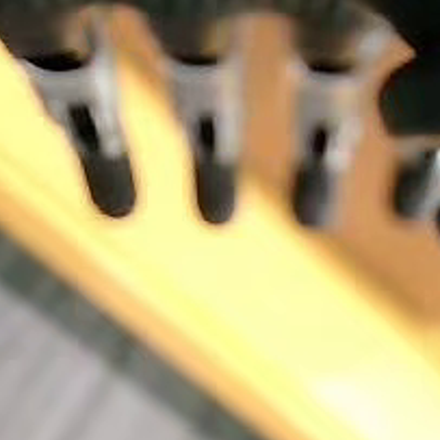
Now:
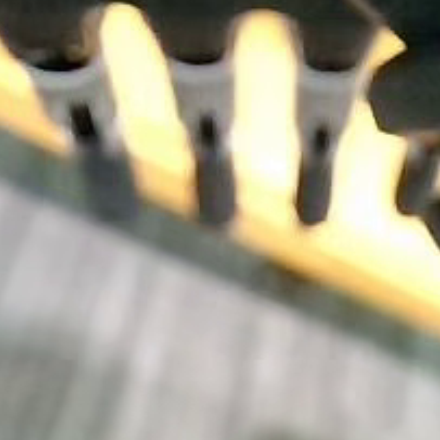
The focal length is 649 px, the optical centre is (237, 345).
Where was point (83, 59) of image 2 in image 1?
on the gripper
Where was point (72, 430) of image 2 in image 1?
out of view
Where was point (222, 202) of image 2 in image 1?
on the gripper
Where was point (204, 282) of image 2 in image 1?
out of view
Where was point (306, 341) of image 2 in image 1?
out of view
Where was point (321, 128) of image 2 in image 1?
on the gripper
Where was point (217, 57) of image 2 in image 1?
on the gripper
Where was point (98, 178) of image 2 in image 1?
on the gripper
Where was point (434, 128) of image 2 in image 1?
on the gripper
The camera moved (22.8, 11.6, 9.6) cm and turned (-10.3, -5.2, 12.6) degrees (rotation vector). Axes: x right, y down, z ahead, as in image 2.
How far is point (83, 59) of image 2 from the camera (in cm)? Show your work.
In image 1: it moves with the camera, so can't triangulate
Estimated depth ≈ 11.3 cm
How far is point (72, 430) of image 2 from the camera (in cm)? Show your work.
In image 1: out of view, so can't triangulate
Estimated depth ≈ 57.8 cm
